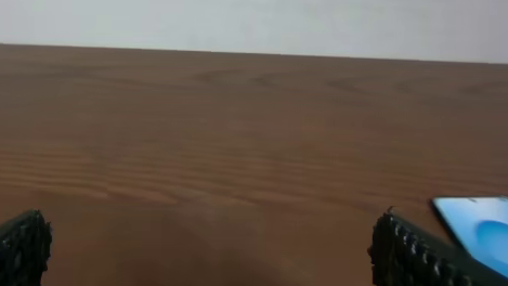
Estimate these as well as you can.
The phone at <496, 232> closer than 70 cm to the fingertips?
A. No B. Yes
B
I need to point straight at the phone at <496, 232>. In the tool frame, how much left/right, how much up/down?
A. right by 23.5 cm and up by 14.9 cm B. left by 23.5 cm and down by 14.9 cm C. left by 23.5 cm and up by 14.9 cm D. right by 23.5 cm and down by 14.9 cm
D
